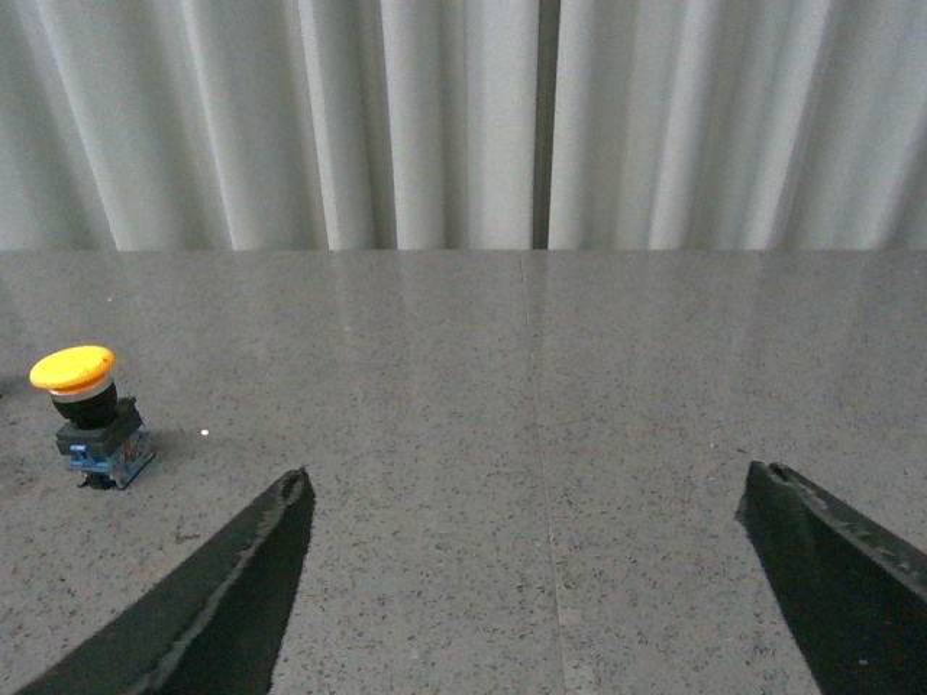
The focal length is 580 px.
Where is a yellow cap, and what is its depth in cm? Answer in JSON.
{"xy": [73, 369], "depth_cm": 29.8}
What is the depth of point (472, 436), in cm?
36.9
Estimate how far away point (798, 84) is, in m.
0.585
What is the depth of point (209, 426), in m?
0.381
